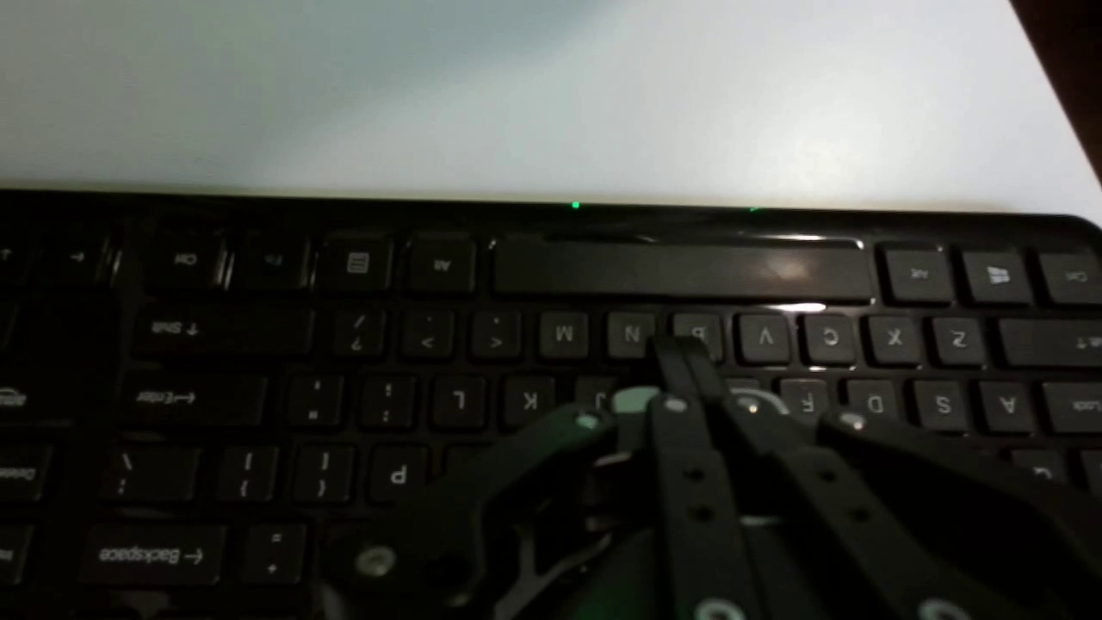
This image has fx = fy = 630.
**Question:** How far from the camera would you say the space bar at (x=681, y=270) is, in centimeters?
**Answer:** The camera is 19 cm from the space bar at (x=681, y=270).

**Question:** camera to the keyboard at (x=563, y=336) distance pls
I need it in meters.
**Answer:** 0.18 m.

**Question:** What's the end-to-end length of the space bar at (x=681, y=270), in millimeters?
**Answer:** About 111 mm, I think.

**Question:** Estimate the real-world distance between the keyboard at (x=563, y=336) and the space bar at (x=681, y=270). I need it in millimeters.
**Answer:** Best guess: 40 mm.

